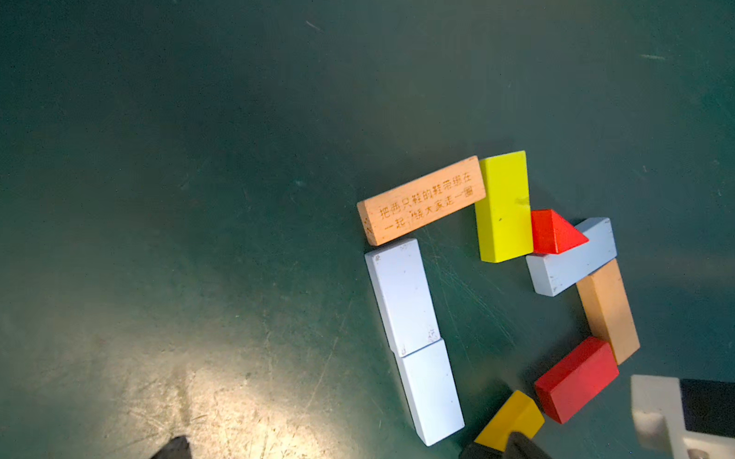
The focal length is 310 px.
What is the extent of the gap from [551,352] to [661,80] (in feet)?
0.669

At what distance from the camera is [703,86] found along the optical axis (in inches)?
10.32

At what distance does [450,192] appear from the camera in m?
0.183

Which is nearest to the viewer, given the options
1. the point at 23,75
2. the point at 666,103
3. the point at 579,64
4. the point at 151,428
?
the point at 23,75

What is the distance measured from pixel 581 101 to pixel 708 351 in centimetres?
25.3

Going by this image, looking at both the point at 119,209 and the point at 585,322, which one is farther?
the point at 585,322

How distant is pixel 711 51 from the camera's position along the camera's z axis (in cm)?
26.1

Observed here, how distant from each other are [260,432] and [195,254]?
0.337 feet

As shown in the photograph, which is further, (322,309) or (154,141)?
(322,309)

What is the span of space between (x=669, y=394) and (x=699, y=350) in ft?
0.635

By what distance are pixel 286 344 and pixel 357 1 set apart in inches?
7.10

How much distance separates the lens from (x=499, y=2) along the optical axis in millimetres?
201

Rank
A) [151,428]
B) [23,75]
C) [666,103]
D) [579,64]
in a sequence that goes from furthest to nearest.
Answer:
[666,103], [579,64], [151,428], [23,75]

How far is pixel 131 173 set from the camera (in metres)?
0.144

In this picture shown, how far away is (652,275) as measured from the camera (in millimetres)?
262

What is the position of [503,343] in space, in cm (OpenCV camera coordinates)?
(9.4, 7.5, 22.1)

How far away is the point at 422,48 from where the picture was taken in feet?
0.615

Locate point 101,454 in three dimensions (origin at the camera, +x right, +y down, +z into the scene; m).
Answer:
(-0.137, 0.108, 0.146)

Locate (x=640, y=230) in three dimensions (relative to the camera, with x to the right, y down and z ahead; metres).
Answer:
(0.210, 0.002, 0.254)

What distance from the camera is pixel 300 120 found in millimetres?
168

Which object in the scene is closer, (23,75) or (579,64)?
(23,75)

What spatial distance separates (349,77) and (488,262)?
5.45 inches

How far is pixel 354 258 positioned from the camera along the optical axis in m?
0.182
